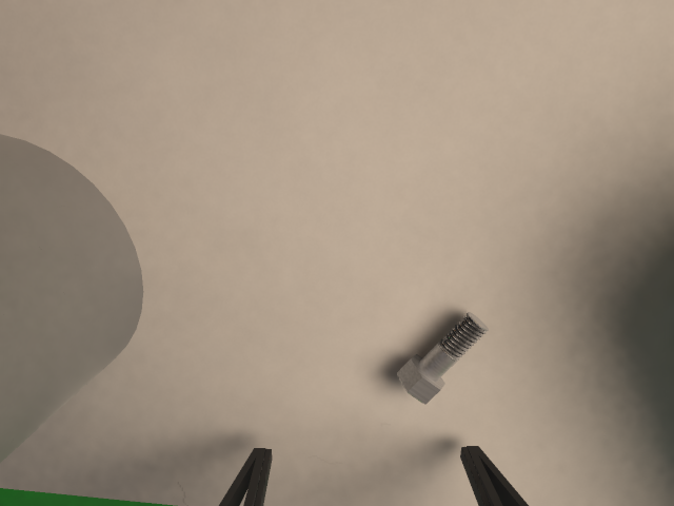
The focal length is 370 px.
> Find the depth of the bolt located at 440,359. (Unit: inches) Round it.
About 4 in from the camera.
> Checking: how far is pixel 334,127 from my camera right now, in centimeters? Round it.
Roughly 10 cm from the viewpoint.
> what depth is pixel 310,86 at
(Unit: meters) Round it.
Somewhere near 0.10 m.
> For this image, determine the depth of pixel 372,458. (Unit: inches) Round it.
5 in or so.
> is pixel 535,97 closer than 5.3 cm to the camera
No.
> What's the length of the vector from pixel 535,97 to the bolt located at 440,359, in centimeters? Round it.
The distance is about 8 cm.
